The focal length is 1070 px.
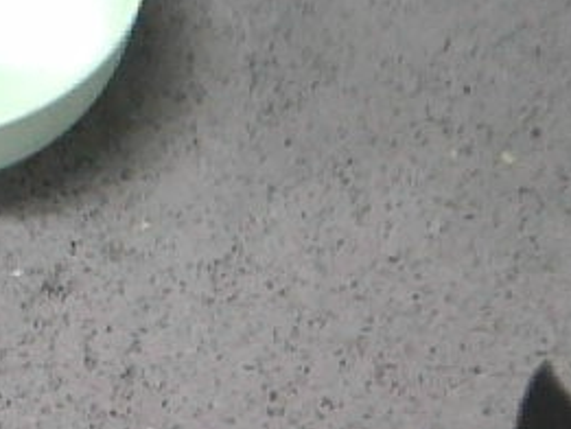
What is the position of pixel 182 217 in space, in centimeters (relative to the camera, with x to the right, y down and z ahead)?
(-3.2, 0.1, 32.8)

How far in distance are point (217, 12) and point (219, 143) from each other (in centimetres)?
5.8

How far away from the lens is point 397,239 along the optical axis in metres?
0.333

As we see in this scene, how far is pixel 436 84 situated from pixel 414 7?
0.113ft

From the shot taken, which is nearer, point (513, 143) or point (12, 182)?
point (12, 182)

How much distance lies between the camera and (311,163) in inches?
13.59

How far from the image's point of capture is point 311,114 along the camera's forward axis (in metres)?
0.356

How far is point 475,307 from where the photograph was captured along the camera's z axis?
32.4 cm

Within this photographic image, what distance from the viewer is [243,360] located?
0.305m

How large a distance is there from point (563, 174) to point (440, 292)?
0.063m

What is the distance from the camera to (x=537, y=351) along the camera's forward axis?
0.319 metres

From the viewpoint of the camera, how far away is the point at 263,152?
34.5 centimetres

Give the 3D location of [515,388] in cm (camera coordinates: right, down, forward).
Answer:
(6.4, 4.9, 31.1)

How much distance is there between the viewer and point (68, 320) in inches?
12.00

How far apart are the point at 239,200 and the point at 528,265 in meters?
0.089

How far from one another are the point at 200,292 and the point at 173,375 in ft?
0.091

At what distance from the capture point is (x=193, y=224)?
32.7 centimetres

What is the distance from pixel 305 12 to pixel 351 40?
20 millimetres

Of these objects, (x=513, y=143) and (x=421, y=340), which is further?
(x=513, y=143)

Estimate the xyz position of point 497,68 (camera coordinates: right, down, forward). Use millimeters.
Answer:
(71, -49, 375)
